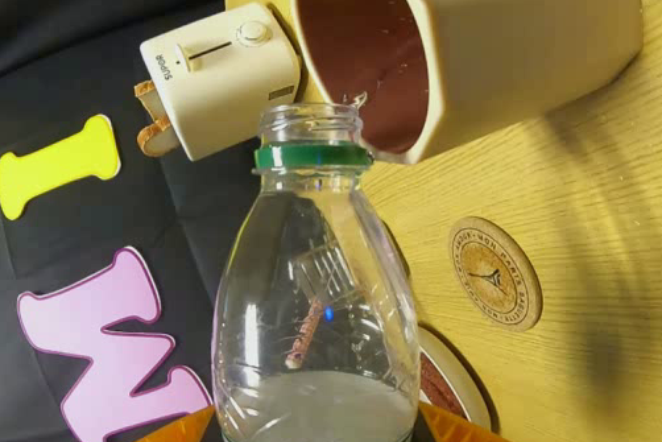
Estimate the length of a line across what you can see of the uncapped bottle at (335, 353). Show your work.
Actual size ≈ 5.6 cm
Endpoints: (212, 353), (418, 353)
Size in pixels = 418 - 212 = 206 px
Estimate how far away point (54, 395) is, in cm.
60.8
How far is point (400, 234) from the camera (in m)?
0.457
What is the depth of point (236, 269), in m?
0.112
